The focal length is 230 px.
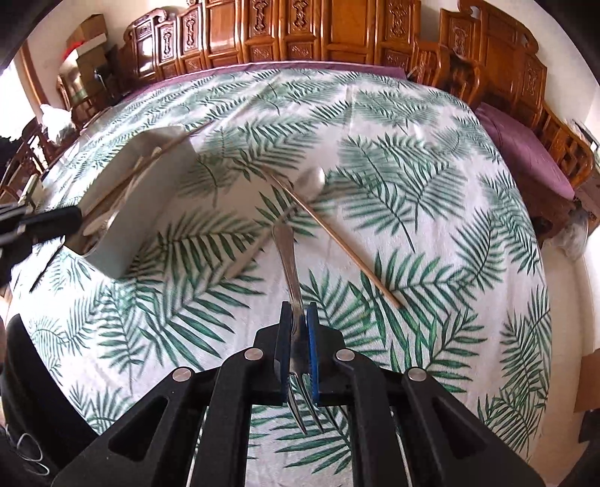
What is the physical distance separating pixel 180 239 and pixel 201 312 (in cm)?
8.5

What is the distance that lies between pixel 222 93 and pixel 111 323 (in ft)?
1.682

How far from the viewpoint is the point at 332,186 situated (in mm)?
241

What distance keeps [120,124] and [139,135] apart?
15.40 inches

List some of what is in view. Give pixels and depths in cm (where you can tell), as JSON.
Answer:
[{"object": "spoon", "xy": [311, 180], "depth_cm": 22.9}, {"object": "metal fork", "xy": [289, 259]}, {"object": "palm-print tablecloth", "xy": [431, 210], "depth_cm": 22.0}, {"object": "purple cushions", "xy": [525, 146]}]

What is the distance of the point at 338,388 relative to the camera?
0.070m

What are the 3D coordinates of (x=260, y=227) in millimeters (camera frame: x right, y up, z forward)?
(-37, 24, 219)

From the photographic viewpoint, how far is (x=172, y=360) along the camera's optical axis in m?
0.159

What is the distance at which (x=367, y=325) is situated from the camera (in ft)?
0.552

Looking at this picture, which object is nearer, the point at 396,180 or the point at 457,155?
the point at 396,180

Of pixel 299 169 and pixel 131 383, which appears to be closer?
pixel 131 383

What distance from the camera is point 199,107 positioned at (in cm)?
39.4

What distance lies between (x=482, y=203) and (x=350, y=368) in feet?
0.934

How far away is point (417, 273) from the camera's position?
0.611ft

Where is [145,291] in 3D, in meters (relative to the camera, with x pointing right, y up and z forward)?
(-0.152, -0.038, 0.191)

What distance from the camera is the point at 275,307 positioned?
0.592 ft

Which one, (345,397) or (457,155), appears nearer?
(345,397)

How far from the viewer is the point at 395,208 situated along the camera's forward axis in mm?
223
